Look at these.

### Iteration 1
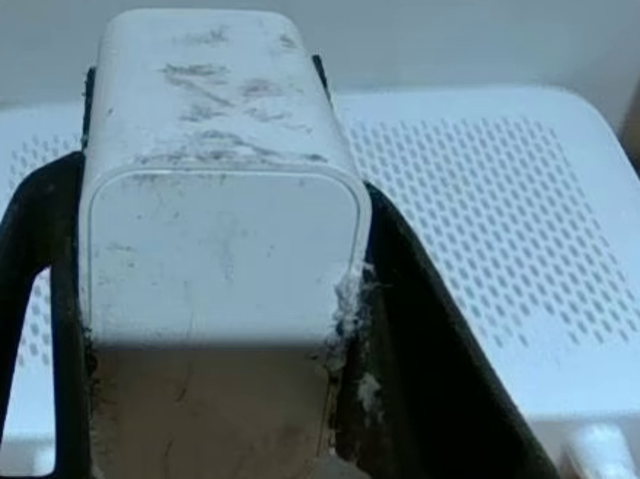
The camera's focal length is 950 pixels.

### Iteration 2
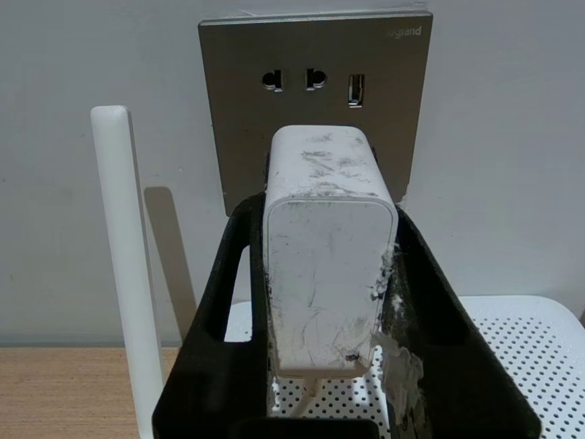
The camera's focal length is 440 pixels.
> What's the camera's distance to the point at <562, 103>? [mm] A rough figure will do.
191
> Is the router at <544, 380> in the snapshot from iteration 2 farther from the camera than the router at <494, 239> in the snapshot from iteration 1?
No
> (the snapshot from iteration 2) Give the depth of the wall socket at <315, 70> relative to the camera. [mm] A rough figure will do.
173
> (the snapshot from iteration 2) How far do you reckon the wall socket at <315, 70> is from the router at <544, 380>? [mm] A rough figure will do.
175
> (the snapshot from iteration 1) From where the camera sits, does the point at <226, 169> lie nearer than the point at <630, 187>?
Yes
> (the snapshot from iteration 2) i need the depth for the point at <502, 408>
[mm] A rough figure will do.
67
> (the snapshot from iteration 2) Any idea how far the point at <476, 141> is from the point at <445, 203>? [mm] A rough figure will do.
33
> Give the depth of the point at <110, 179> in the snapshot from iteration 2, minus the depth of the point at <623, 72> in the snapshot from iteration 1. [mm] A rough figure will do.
-165
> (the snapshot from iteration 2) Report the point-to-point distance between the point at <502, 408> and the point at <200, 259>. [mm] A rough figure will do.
191
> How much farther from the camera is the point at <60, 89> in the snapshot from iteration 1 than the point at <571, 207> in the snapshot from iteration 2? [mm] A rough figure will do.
65
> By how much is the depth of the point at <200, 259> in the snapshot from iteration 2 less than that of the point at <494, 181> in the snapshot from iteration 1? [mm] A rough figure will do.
41
